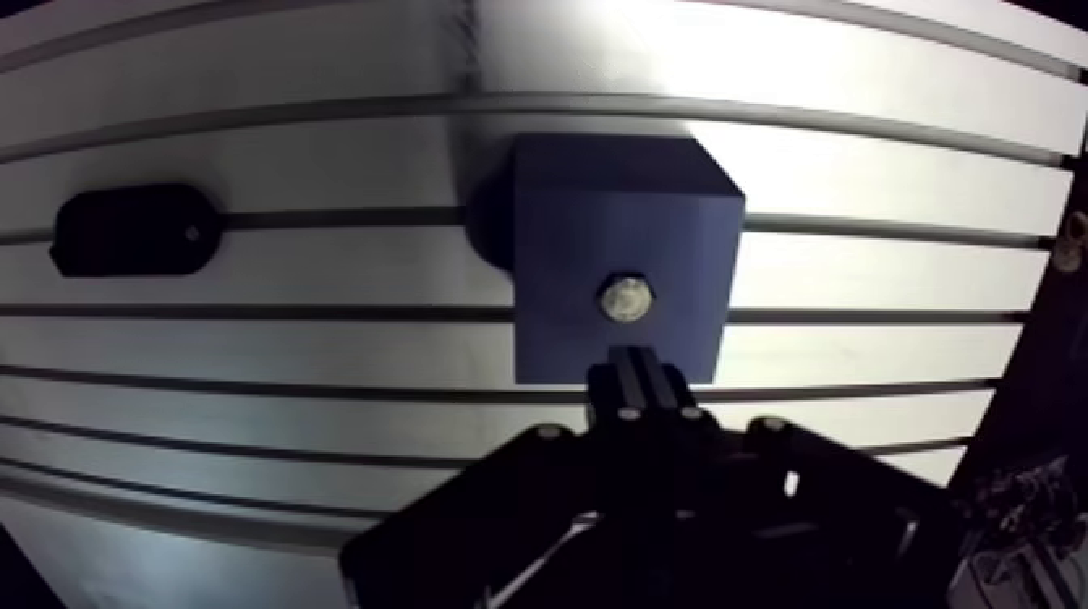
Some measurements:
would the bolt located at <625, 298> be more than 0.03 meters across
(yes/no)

no

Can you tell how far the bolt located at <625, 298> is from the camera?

around 0.20 meters

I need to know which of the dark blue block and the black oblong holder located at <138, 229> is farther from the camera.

the black oblong holder

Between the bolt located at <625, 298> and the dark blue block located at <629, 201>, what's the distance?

around 0.03 meters

